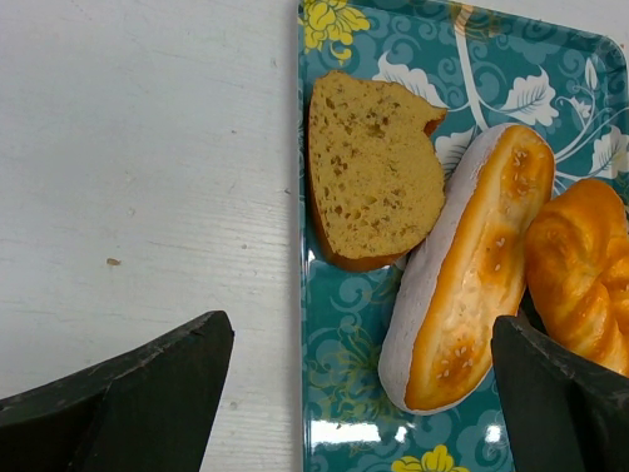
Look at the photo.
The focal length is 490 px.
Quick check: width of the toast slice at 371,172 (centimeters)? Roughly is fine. roughly 9 cm
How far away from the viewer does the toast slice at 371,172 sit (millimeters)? roughly 295 mm
